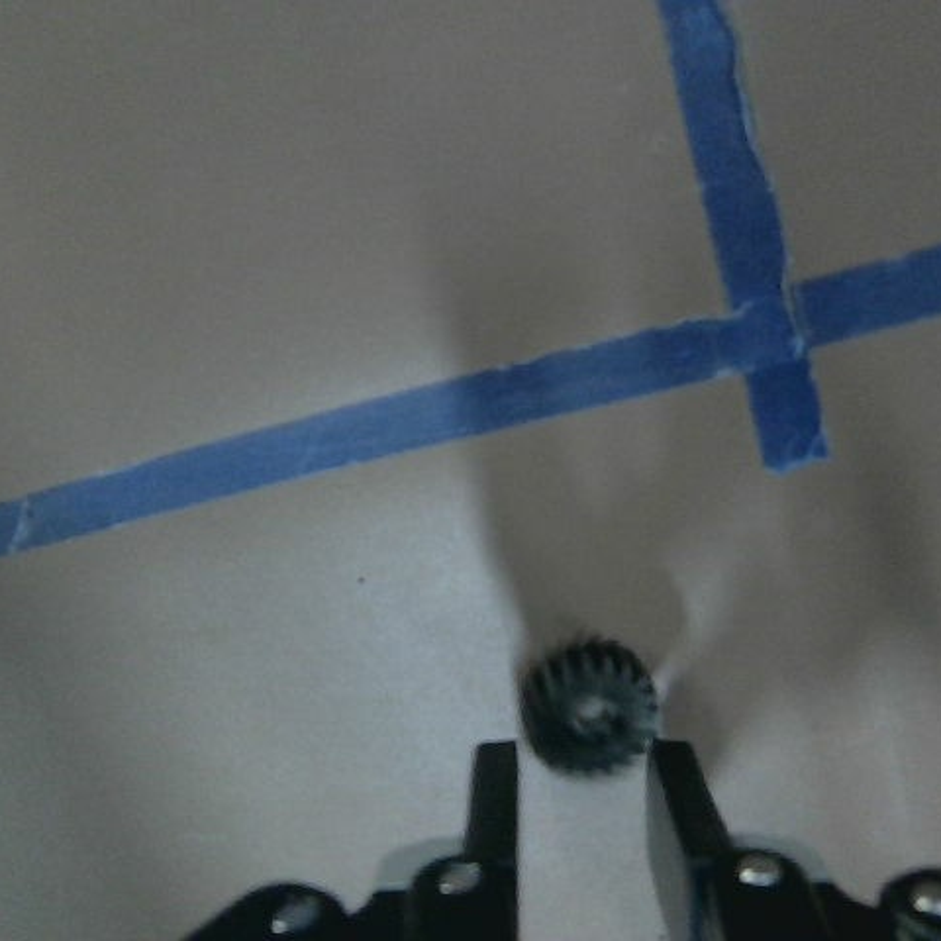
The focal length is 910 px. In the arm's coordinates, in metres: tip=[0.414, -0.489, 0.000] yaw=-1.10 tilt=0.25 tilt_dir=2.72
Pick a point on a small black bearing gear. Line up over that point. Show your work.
Small black bearing gear: at (587, 710)
Going straight down, the gripper lands at: (588, 795)
Error right in the picture ≈ 0.001 m
Error up in the picture ≈ 0.019 m
Picture right, in the arm's axes = (cos(yaw), sin(yaw)) = (cos(-1.10), sin(-1.10)) = (0.454, -0.891)
Picture up, in the arm's axes = (-sin(yaw), cos(yaw)) = (0.891, 0.454)
Move = error right × picture right + error up × picture up = 0.001 × (0.454, -0.891) + 0.019 × (0.891, 0.454) = (0.017, 0.008) m
Goal = tip + move = (0.414, -0.489) + (0.017, 0.008) = (0.431, -0.481) m
Length of the move = √(0.017² + 0.008²) = 0.019 m
Lined up before moving (within 0.02 m)? 0.019 < 0.02, so yes
